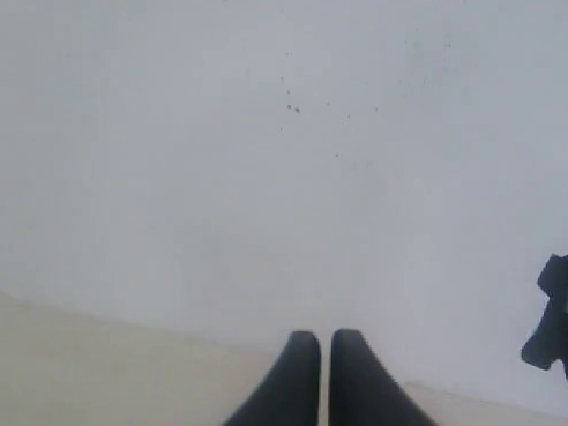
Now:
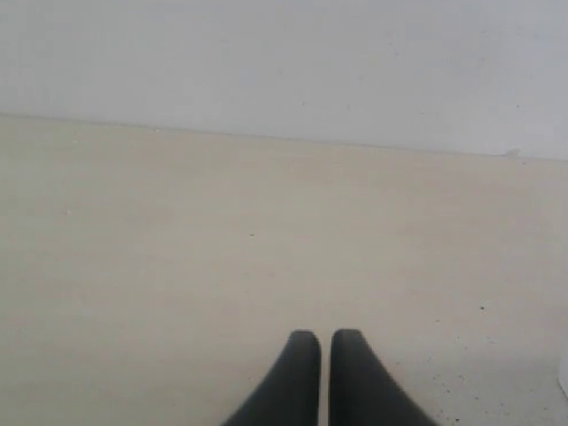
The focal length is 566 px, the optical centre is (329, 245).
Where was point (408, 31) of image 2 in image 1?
[340, 272]
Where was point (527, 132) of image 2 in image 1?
[435, 367]
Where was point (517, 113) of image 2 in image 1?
[428, 351]
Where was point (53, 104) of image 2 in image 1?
[6, 288]
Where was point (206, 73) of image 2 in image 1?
[158, 280]
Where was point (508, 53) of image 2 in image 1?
[423, 301]
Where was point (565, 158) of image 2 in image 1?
[468, 395]
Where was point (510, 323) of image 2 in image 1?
out of view
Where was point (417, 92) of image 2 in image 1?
[343, 321]
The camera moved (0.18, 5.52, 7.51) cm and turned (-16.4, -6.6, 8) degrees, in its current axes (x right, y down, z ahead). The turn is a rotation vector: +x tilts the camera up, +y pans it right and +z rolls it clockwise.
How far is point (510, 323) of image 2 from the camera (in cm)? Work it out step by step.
Same point in image 1: out of view, so can't triangulate
Estimated depth ≈ 44.1 cm
